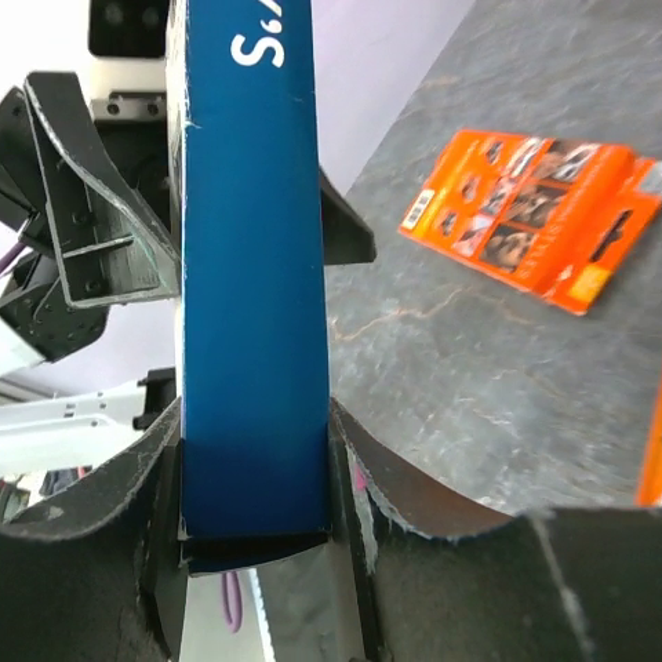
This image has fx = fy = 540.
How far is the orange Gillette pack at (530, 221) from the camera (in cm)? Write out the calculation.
Actual span ≈ 10.1 cm
Edge pixels: (503, 280), (569, 140)
Span in the image = sqrt((569 - 503)^2 + (280 - 140)^2) = 155 px
Distance from the camera = focal length * actual span / span in the image = 540 * 10.1 / 155 = 35.2 cm
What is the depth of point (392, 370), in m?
0.454
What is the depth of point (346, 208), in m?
0.235
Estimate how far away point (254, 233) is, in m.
0.129
